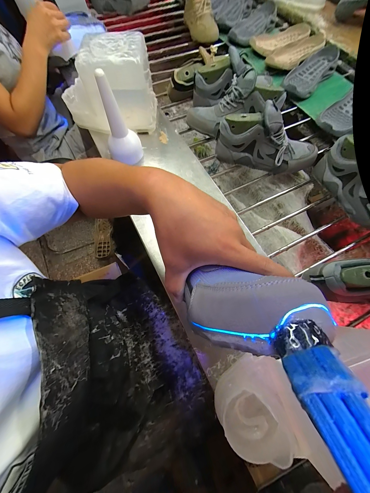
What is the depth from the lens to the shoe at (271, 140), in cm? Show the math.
Edge pixels: (215, 149), (317, 149)
Real size parallel to the image plane ≈ 27.3 cm
Size in pixels = 317 − 215 = 102 px
Focal length ≈ 180 px
Distance from the camera = focal length × real size / size in pixels = 180 × 27.3 / 102 = 48.2 cm
